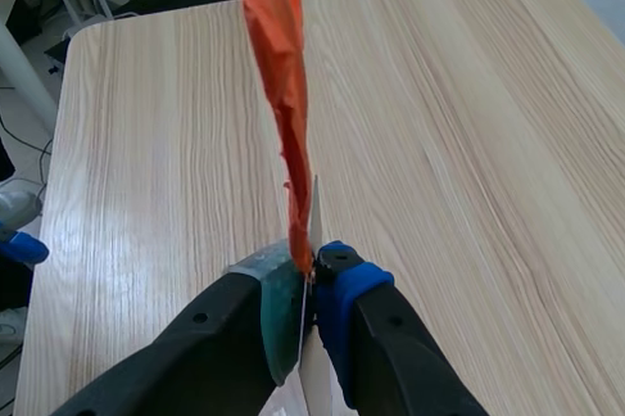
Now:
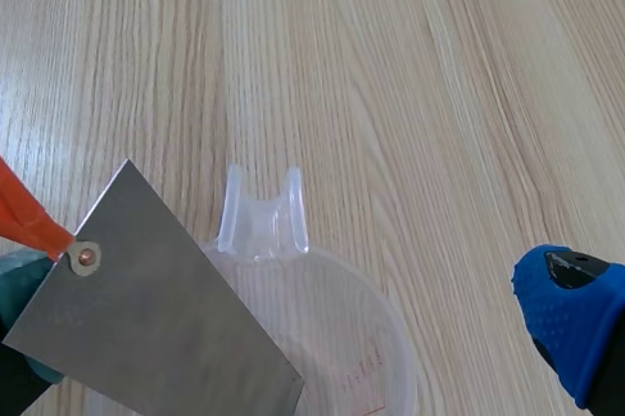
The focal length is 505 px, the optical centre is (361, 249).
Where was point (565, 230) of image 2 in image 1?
[557, 297]
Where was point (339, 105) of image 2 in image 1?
[366, 233]
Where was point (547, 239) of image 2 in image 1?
[542, 307]
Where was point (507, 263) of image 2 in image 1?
[513, 334]
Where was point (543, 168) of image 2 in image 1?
[532, 250]
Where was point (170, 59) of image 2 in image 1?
[242, 223]
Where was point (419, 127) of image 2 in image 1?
[428, 237]
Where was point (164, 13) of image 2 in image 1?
[234, 190]
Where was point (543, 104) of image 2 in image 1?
[526, 198]
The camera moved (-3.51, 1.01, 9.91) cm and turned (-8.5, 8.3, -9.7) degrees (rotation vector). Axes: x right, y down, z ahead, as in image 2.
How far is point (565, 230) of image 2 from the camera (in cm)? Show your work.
Match in image 1: (557, 297)
Lens distortion: small
Without the rotation = (557, 297) rotated by (8.5, -8.3, 9.7) degrees = (472, 246)
Disparity in x = 472 − 565 = -93 px
Pixels from centre = 472 − 361 = 111 px
Depth = (focal length × move right − pixels from centre × move ahead) / disparity = (505 × (-3.51) − 111 × 9.91) / (-93) = (-1772.55 − 1100.01) / (-93) = -2872.56 / (-93) = 30.9 cm
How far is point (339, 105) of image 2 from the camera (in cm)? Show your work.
Match in image 1: (366, 233)
Lens distortion: small
Without the rotation = (366, 233) rotated by (8.5, -8.3, 9.7) degrees = (301, 152)
Disparity in y = 152 − 105 = 47 px
Pixels from centre = 152 − 249 = -97 px
Depth = (focal length × move down − pixels from centre × move ahead) / disparity = (505 × 1.01 − (-97) × 9.91) / 47 = (510.05 − (-961.27)) / 47 = 1471.32 / 47 = 31.3 cm
